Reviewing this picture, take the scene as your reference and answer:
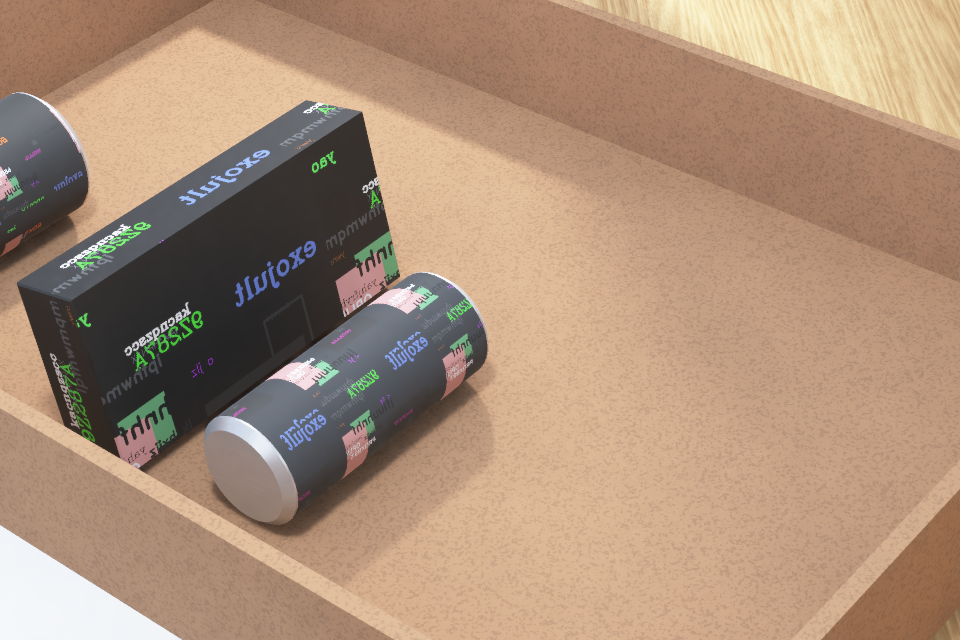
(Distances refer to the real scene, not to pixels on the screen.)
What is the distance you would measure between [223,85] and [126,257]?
30.5 cm

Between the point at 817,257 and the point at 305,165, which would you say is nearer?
the point at 305,165

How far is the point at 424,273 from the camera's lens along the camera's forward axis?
953 mm

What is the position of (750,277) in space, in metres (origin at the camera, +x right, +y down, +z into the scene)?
(0.131, -0.021, 1.029)

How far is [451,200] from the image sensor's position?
1.089 meters

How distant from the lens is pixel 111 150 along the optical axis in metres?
1.136

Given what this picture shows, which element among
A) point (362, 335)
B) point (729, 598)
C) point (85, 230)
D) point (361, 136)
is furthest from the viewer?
point (85, 230)

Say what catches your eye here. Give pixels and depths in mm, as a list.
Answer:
- can (345, 398): 893 mm

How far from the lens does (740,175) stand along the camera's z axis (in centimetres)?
107.8

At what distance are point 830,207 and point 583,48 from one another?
6.16 inches

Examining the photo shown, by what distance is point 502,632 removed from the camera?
2.782 ft

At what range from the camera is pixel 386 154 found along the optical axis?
1.125m

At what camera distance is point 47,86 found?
1.181m

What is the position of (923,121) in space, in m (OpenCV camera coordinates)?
(0.238, -0.107, 1.144)

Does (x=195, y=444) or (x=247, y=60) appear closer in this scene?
(x=195, y=444)

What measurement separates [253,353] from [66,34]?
304 millimetres

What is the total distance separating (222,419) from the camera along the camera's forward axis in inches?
34.67

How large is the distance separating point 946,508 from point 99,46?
605mm
